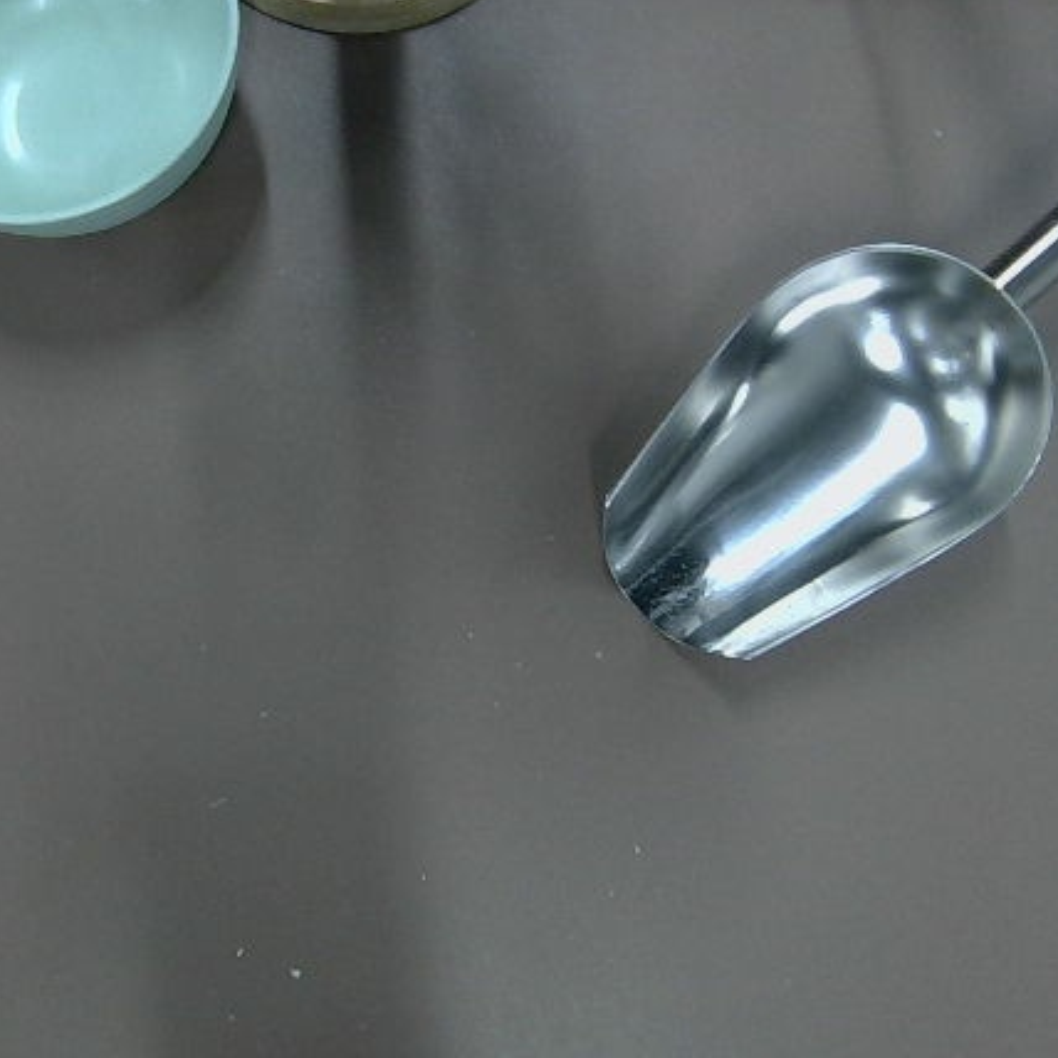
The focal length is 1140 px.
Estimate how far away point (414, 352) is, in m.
0.407
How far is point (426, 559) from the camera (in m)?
0.394
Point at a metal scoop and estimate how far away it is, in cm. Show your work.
Location: (868, 421)
Endpoints: (858, 247), (1009, 499)
Span in the image = sqrt((1009 - 858)^2 + (499 - 247)^2) = 294 px
True span: about 9.1 cm
Depth = focal length * true span / span in the image = 1140 * 9.1 / 294 = 35.3 cm
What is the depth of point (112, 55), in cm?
42.1
